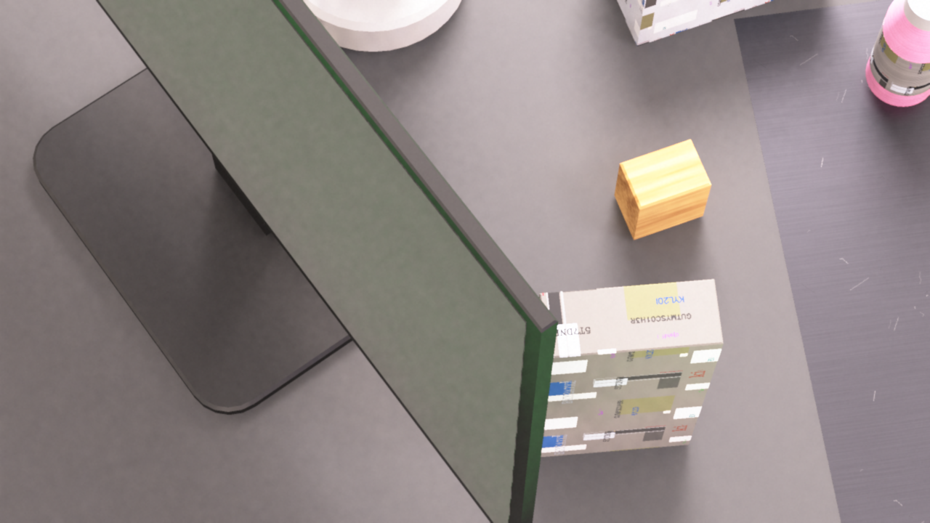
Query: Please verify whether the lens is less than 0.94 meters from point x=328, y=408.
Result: no
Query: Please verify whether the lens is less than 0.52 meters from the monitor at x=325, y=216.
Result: no
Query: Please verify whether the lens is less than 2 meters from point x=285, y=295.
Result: yes
